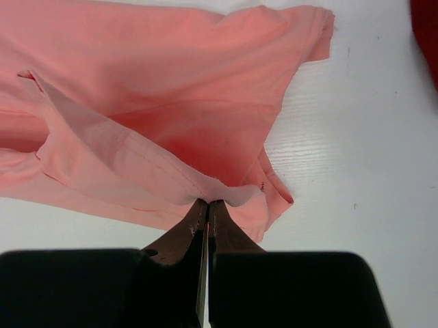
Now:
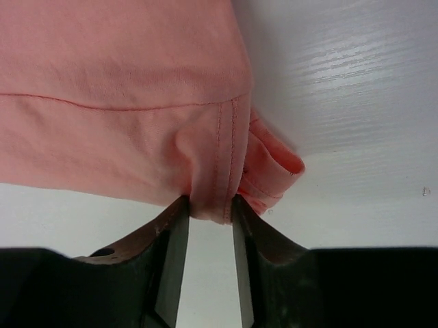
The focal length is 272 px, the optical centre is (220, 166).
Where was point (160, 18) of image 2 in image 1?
[250, 115]
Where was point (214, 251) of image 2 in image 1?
hidden
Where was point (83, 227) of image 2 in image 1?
[141, 235]
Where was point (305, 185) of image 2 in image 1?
[296, 203]
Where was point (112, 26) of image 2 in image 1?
[228, 115]
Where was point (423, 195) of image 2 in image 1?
[354, 208]
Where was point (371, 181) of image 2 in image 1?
[329, 202]
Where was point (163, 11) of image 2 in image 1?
[252, 113]
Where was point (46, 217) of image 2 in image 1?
[116, 226]
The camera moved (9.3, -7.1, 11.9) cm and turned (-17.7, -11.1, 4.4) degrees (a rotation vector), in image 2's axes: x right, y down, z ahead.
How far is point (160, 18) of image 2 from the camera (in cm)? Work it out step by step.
In image 1: (250, 115)
Lens distortion: small
Corrected for the turn = (250, 115) rotated by (17.7, 11.1, -4.4) degrees = (304, 10)
Parallax in x = 304 - 160 = 144 px
Pixels from centre = 304 - 220 = 84 px
Depth = (focal length · move right - pixels from centre · move ahead) / parallax = (272 · 9.3 - 84 · 11.9) / 144 = (2529.6 - 999.6) / 144 = 1530 / 144 = 10.6 cm
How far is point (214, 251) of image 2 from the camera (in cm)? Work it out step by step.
In image 1: hidden, so can't triangulate
Depth by eye ≈ 22.6 cm
